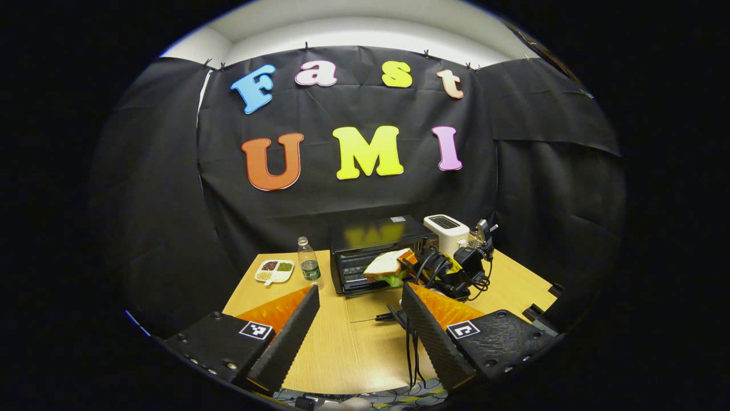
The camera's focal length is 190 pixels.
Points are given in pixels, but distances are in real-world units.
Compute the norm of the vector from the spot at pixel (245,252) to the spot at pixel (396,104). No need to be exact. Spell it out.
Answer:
one hundred twenty centimetres
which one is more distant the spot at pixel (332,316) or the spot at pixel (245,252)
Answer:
the spot at pixel (245,252)
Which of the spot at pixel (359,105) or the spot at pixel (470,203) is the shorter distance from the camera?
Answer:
the spot at pixel (359,105)
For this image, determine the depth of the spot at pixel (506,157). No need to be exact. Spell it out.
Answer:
eighty centimetres
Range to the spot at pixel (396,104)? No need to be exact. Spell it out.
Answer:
seventy-eight centimetres
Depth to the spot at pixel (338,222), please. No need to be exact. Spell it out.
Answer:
eighty-eight centimetres
